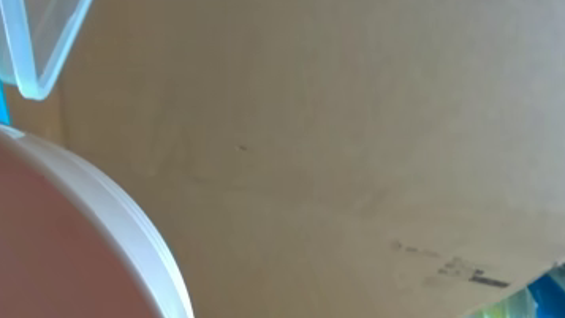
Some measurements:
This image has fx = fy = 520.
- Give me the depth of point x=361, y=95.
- It's about 59.1 cm away.
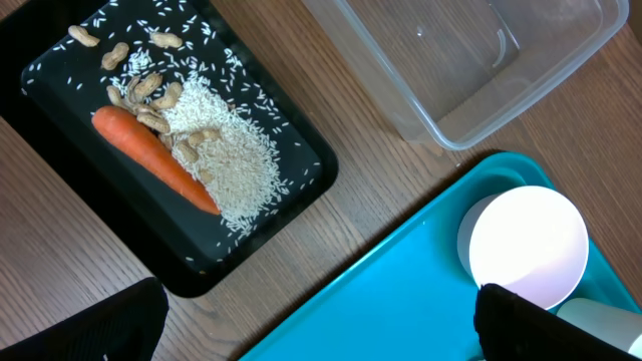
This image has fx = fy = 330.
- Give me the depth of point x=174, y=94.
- It's about 29.9 cm away.
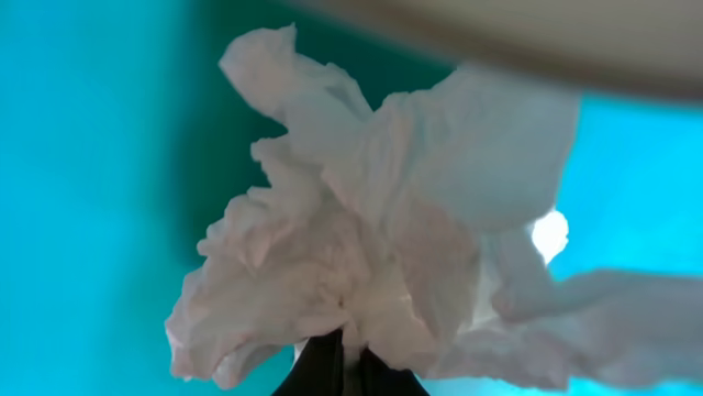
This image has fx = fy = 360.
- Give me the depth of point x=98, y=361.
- It's about 13.7 cm away.
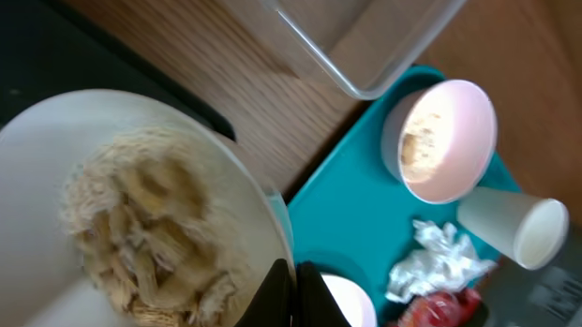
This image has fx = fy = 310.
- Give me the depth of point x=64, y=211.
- It's about 12.4 cm away.
